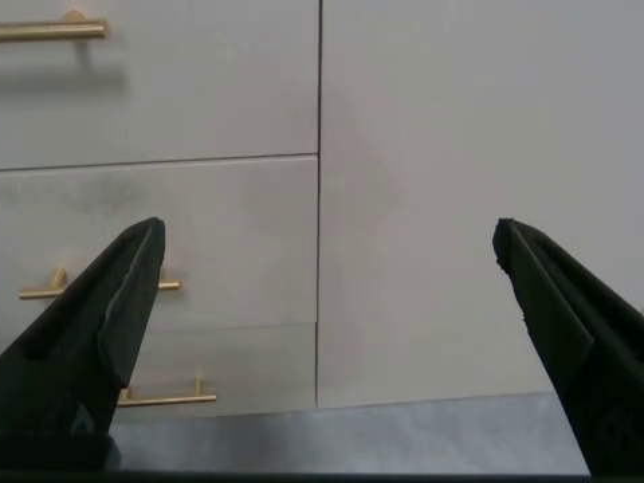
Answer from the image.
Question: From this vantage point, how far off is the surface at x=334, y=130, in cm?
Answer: Maybe 36.0 cm.

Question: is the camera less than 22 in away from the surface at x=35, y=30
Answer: Yes.

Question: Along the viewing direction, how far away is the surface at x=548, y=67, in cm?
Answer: 33.4 cm, roughly.

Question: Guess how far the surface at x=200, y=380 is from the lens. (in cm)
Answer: Roughly 62.9 cm.

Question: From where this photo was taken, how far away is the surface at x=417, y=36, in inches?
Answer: Looks like 12.2 in.

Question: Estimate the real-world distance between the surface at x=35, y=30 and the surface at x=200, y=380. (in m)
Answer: I'd say 0.496 m.

